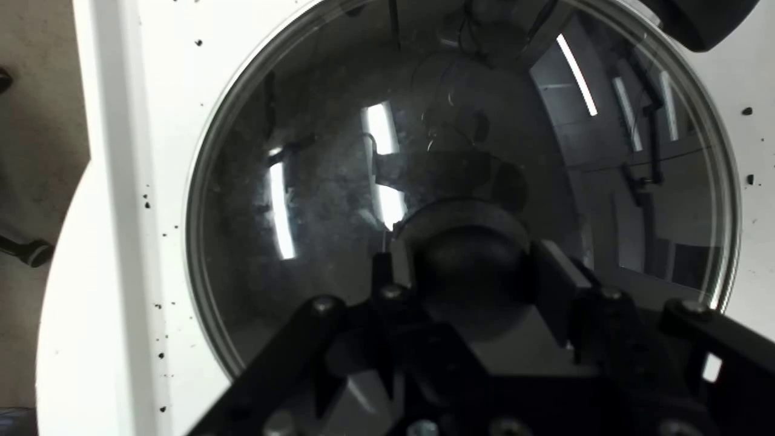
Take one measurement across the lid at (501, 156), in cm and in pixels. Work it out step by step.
True span ≈ 23.8 cm
Opposite edges: (189, 200), (720, 126)
Span in the image = √((720 − 189)² + (200 − 126)²) = 536 px
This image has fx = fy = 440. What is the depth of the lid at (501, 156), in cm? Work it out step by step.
Distance = focal length × true span / span in the image = 440 × 23.8 / 536 = 19.5 cm
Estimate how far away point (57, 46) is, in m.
1.080
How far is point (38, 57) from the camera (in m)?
1.090
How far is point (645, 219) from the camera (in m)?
0.203
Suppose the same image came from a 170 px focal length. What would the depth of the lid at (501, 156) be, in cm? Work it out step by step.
Distance = focal length × true span / span in the image = 170 × 23.8 / 536 = 7.5 cm
